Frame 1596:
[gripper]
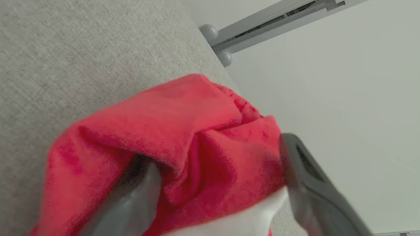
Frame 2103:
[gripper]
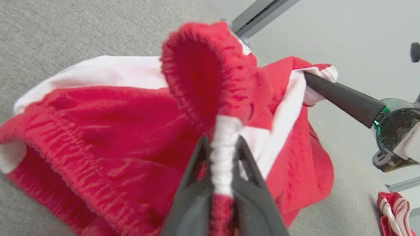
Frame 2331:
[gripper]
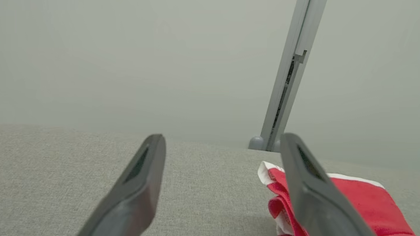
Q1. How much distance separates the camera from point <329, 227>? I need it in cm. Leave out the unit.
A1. 6.7

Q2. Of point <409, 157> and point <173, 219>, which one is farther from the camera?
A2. point <409, 157>

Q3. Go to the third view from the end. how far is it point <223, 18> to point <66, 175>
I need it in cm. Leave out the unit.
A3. 65.4

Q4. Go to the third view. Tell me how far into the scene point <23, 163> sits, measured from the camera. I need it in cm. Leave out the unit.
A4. 35.7

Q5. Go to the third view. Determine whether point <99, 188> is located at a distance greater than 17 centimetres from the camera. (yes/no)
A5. yes

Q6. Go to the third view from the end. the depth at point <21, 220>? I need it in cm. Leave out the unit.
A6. 11.5

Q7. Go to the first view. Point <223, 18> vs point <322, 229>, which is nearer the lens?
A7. point <322, 229>

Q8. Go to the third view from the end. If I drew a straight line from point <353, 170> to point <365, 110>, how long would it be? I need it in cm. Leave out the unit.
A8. 27.3

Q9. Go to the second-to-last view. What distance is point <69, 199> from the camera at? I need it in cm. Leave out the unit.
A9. 13.5

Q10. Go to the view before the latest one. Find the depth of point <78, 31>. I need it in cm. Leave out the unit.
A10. 19.2

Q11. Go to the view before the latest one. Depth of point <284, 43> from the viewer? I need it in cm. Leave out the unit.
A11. 80.4

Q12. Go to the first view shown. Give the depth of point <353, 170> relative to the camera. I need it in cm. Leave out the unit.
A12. 95.1

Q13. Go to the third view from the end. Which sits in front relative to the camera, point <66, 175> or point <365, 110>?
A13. point <66, 175>

